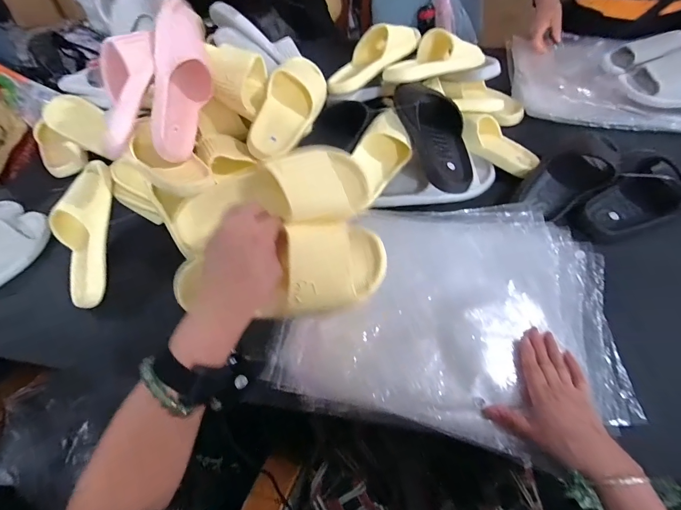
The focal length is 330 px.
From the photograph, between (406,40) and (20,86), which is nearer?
(406,40)

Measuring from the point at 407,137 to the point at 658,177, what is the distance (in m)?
0.431

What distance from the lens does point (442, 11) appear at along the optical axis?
1341 millimetres

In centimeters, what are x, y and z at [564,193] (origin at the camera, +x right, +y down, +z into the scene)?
(39.4, -10.8, 57.7)

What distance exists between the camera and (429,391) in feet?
1.443

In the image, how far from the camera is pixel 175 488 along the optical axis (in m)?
0.312

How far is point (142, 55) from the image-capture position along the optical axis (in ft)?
1.561

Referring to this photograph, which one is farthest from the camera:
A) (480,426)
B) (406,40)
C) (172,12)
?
(406,40)

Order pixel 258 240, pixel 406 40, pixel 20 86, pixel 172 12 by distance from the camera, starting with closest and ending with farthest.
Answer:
pixel 258 240
pixel 172 12
pixel 406 40
pixel 20 86

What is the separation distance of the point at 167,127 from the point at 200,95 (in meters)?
0.075

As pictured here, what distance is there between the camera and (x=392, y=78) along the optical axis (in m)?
0.649

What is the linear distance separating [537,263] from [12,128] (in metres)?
1.104

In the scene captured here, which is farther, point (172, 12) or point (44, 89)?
point (44, 89)

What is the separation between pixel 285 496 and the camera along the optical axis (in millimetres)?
534

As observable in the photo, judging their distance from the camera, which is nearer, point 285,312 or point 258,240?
point 258,240

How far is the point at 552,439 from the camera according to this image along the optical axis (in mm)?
382

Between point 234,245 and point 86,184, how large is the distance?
1.325ft

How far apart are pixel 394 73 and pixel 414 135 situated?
0.150m

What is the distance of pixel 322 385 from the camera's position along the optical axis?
449mm

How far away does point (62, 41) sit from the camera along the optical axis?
3.273 ft

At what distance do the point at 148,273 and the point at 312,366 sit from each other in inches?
13.16

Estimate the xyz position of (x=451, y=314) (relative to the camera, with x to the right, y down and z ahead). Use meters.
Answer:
(0.167, 0.089, 0.493)

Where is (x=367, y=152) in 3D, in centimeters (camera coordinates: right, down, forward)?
(5.2, -19.3, 61.6)
